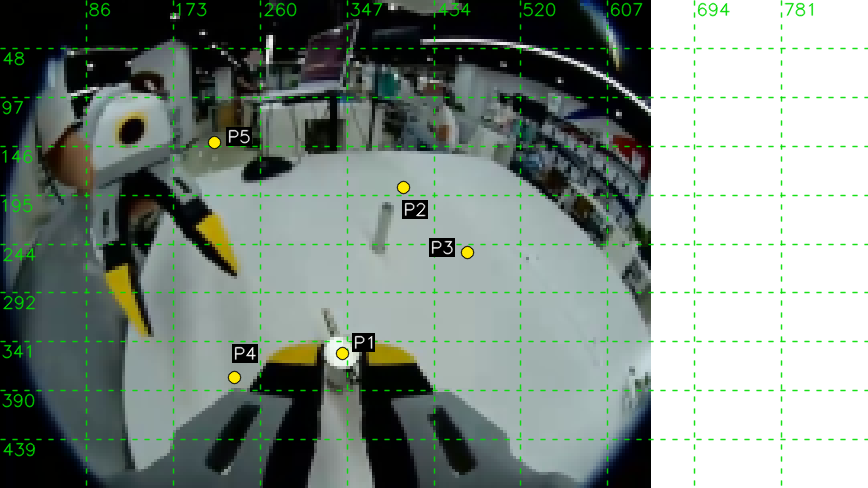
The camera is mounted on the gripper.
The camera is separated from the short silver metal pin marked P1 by 10.8 centimetres.
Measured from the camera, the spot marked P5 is 354.6 centimetres away.
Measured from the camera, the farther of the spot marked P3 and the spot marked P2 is the spot marked P2.
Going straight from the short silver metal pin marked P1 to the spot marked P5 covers 456.2 centimetres.
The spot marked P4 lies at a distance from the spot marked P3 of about 31.9 centimetres.
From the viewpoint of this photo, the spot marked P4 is 14.7 centimetres away.
